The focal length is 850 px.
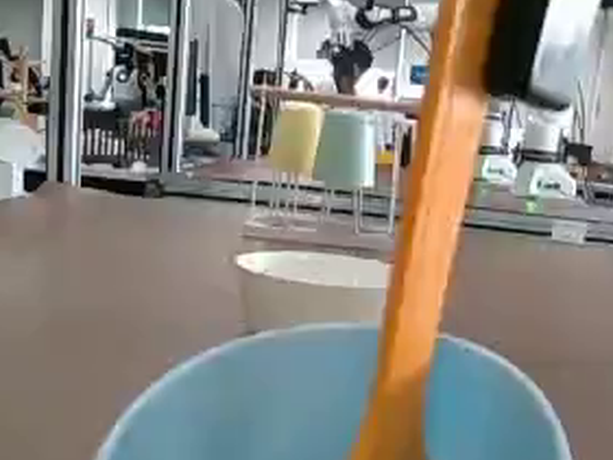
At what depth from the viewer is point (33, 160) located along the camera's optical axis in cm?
132.7

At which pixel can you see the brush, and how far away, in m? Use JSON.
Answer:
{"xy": [417, 253], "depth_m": 0.120}

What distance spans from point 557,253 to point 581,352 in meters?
0.610

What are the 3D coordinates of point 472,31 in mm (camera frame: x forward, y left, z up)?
(122, -24, 28)

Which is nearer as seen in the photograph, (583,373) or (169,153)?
(583,373)

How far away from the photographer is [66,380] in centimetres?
42.0

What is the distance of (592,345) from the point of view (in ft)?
1.964

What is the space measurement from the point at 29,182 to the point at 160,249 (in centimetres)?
58.3

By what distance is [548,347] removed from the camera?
0.586m

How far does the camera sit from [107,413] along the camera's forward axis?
14.99 inches

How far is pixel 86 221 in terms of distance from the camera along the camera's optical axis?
3.366 feet

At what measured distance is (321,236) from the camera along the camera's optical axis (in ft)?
3.530

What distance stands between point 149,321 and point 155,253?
11.04 inches

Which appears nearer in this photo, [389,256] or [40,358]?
[40,358]

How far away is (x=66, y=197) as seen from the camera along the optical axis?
4.104 ft

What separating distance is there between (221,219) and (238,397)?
3.376 ft

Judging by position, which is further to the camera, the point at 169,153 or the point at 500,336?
the point at 169,153

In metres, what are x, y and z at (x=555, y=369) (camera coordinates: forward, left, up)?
(0.523, -0.159, -0.089)
